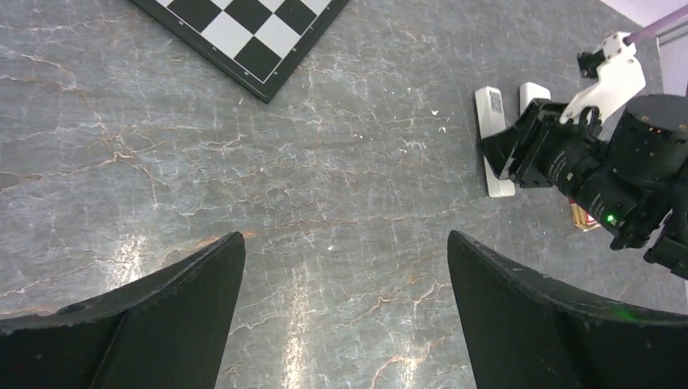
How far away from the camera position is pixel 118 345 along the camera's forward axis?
0.224 ft

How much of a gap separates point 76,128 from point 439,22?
0.44 metres

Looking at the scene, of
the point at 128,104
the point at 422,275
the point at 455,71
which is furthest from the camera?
the point at 455,71

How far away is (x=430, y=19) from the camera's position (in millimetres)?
479

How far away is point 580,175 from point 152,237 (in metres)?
0.40

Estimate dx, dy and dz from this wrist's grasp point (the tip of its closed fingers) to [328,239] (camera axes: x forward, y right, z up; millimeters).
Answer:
(219, -20, -27)

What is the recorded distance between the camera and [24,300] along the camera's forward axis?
0.26m

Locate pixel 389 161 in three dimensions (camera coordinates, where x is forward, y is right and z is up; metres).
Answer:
(0.415, 0.048, 0.040)

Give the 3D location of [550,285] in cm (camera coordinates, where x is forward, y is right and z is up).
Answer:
(8.9, 5.1, -2.3)

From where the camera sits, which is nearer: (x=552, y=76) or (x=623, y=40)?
(x=623, y=40)

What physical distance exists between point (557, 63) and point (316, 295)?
0.56 m

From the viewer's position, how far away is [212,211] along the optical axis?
1.064 ft

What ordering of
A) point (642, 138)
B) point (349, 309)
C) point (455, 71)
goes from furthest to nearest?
point (455, 71) > point (349, 309) > point (642, 138)

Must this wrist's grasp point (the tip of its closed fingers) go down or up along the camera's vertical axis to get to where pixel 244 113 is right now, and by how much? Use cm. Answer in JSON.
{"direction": "up", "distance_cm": 10.1}

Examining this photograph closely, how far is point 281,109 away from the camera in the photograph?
0.37 meters

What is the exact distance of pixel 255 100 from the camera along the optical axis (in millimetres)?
357

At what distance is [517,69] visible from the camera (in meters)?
0.54

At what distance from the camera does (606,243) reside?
57.1 centimetres

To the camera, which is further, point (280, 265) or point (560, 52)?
point (560, 52)

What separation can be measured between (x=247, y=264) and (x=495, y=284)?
0.27m

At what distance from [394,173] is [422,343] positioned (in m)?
0.20

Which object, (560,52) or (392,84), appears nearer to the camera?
(392,84)

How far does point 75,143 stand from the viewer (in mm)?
288

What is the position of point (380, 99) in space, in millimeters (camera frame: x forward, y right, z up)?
(423, 38, 116)

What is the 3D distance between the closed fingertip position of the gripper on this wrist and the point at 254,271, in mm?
210

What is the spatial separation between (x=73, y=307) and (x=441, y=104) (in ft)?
1.48

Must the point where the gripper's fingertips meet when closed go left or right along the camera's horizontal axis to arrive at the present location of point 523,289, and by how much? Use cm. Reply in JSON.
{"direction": "right", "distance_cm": 4.5}
